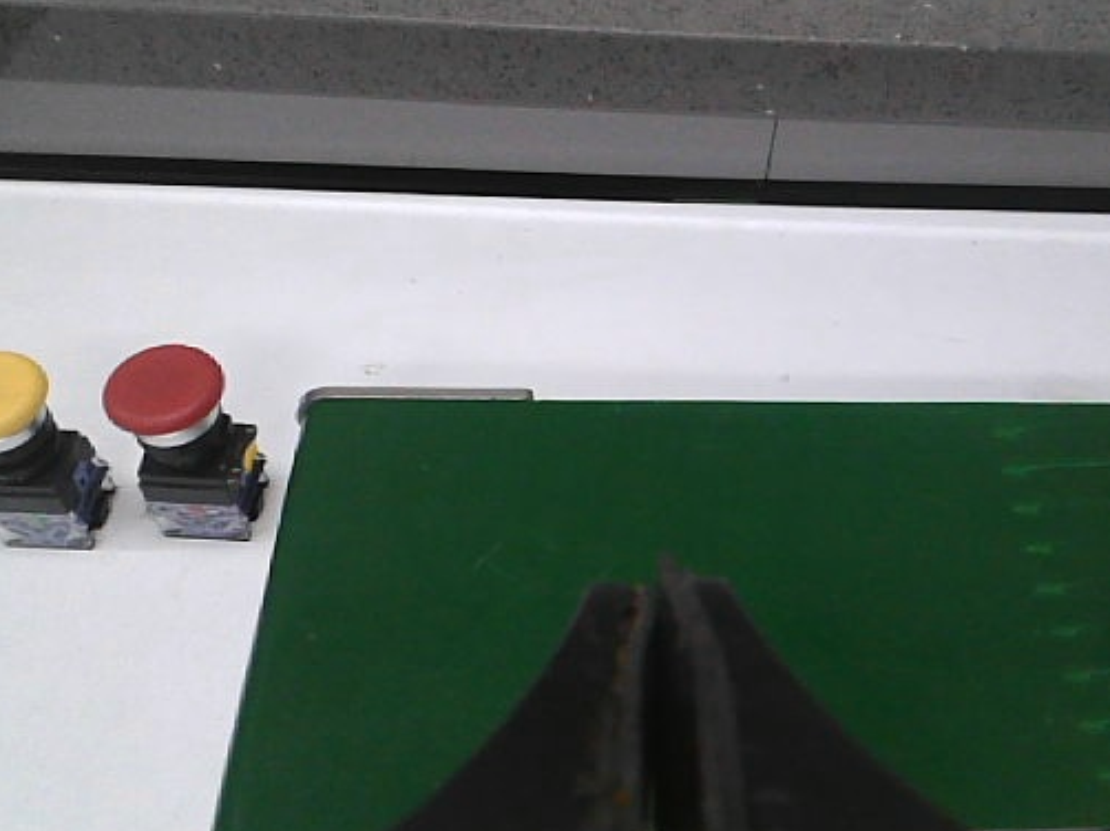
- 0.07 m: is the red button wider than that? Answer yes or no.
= no
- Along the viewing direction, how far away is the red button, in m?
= 0.360
